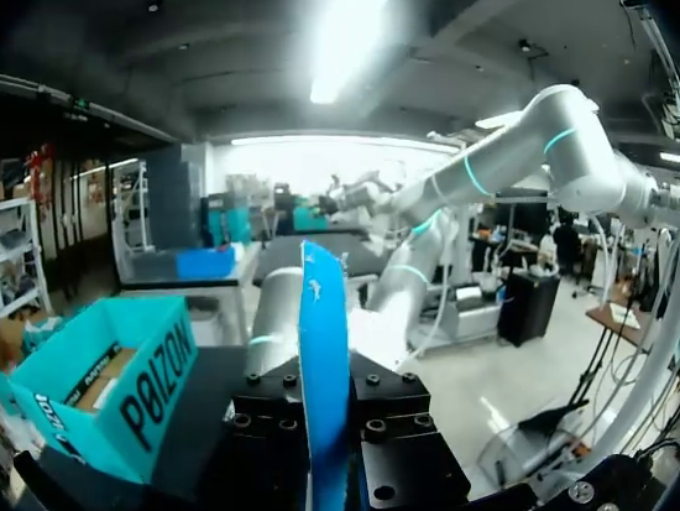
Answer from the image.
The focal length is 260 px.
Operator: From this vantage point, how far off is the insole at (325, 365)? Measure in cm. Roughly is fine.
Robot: It's about 8 centimeters away.
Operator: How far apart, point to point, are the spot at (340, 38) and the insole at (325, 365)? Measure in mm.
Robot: About 2307 millimeters apart.
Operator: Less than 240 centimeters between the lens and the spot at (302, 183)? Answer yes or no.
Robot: no
